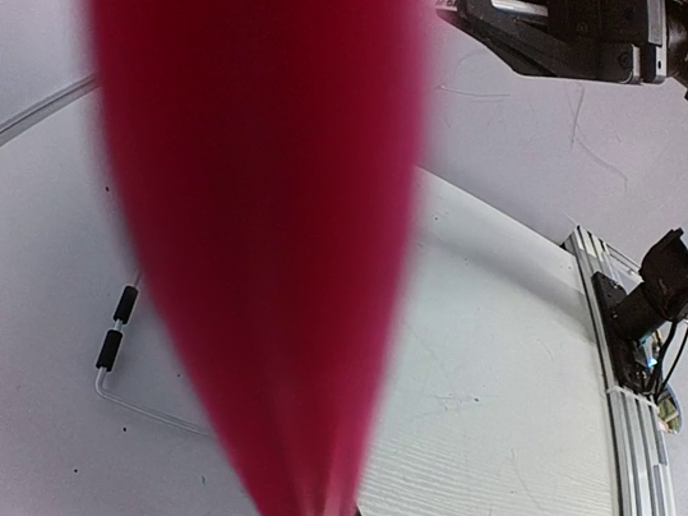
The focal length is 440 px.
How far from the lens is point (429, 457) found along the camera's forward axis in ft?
0.927

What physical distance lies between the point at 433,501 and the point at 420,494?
1.1cm

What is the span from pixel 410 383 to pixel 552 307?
23.5 cm

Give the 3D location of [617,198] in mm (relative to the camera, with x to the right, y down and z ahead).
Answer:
(409, -89, 561)

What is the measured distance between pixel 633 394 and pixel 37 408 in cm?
56.0

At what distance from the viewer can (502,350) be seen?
1.246 feet

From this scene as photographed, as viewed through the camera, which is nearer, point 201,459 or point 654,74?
point 654,74

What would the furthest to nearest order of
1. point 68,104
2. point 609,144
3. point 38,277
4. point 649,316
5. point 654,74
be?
point 609,144 > point 649,316 > point 68,104 > point 38,277 > point 654,74

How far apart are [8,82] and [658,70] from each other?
535 millimetres

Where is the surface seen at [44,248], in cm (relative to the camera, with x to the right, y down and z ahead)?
(-21.8, -0.8, 26.5)

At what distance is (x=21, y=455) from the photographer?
17.9 cm

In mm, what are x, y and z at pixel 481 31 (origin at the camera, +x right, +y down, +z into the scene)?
(61, -98, 165)

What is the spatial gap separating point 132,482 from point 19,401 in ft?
0.275

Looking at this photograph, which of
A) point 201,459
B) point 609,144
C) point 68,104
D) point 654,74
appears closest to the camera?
point 654,74

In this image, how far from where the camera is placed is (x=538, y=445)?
325 millimetres

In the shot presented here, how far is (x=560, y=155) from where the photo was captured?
1.758 ft

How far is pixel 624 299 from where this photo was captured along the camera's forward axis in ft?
1.583

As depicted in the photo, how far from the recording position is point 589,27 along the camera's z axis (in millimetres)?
163

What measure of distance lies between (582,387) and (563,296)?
12.4 cm

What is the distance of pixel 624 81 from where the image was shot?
0.161 m

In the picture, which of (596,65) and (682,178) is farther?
(682,178)

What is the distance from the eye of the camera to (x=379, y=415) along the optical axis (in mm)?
291
